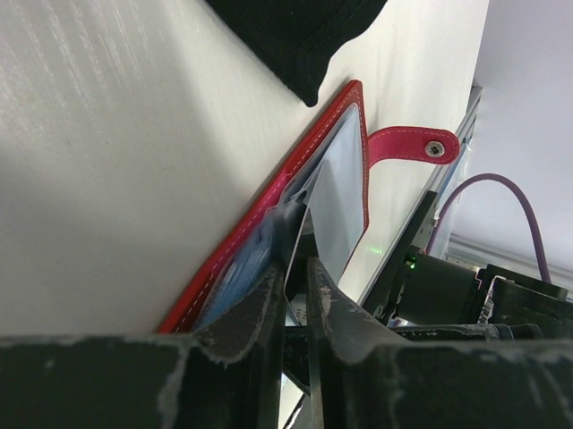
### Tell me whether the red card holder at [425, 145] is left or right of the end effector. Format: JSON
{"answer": "right"}

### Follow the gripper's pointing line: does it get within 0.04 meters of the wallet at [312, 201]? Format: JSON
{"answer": true}

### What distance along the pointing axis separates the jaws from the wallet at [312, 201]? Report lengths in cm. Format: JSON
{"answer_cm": 1.8}

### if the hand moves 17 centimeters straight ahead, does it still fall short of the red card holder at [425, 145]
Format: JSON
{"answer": false}

